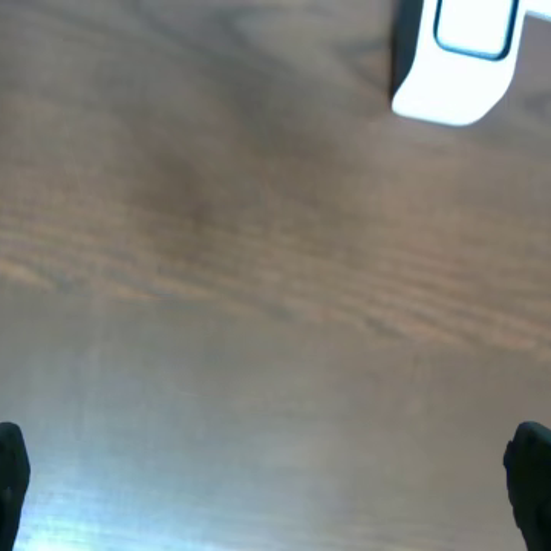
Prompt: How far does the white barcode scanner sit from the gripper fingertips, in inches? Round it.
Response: approximately 16 inches

